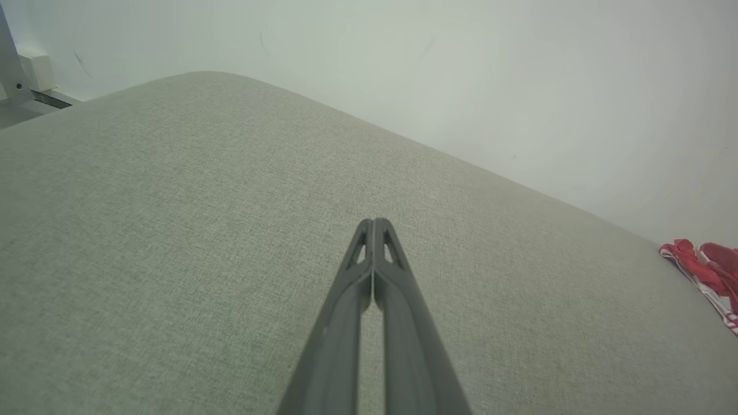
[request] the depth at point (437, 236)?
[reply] 265 mm.
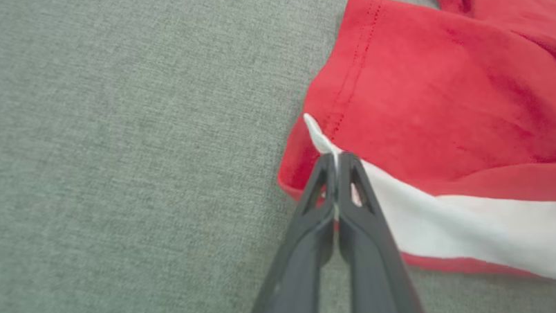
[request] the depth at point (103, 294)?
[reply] 119 mm.
